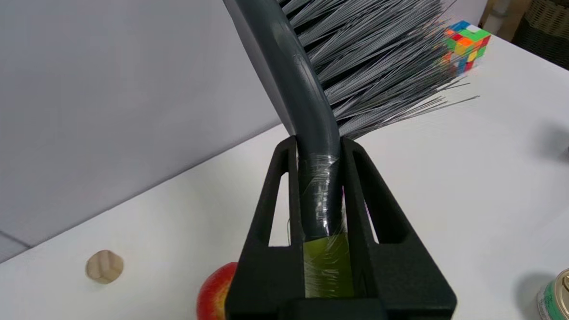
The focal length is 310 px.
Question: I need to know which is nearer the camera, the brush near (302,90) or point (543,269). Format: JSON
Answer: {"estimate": "brush near (302,90)"}

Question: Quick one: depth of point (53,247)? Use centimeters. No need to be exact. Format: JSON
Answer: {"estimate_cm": 41}

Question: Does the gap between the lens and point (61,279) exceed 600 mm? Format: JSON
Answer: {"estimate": false}

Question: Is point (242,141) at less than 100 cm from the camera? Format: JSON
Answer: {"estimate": true}

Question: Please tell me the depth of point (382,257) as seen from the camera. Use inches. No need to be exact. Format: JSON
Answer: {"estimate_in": 3}

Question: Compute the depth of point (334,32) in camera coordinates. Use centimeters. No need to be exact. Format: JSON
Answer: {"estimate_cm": 13}

